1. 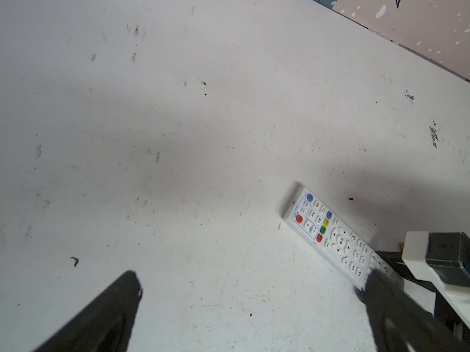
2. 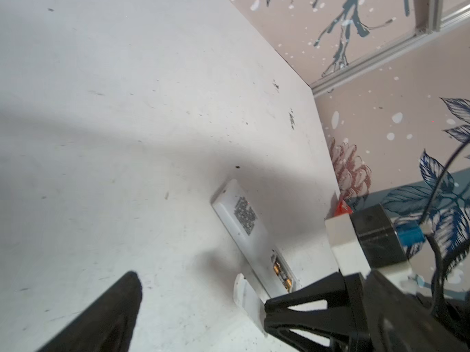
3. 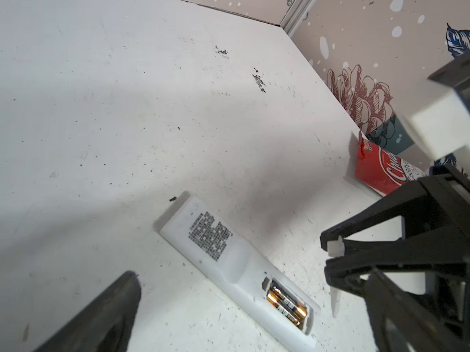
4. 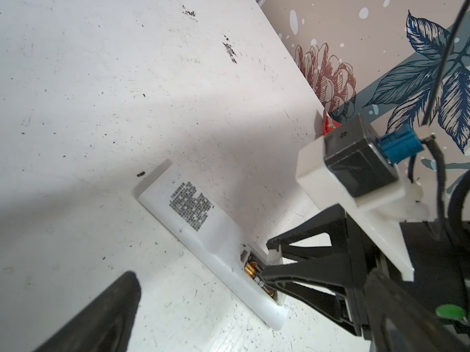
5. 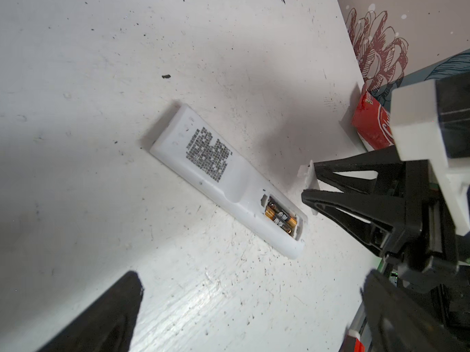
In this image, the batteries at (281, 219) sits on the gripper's right.
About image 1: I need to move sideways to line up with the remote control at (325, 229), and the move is 0.095 m to the right.
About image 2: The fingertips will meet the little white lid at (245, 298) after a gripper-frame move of 0.003 m to the left, 0.124 m down and 0.072 m forward.
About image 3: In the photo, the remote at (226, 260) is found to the left of the gripper.
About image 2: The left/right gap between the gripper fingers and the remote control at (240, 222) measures 0.009 m to the left.
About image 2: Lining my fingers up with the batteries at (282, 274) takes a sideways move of 0.045 m to the right.
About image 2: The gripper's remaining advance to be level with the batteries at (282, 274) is 0.146 m.
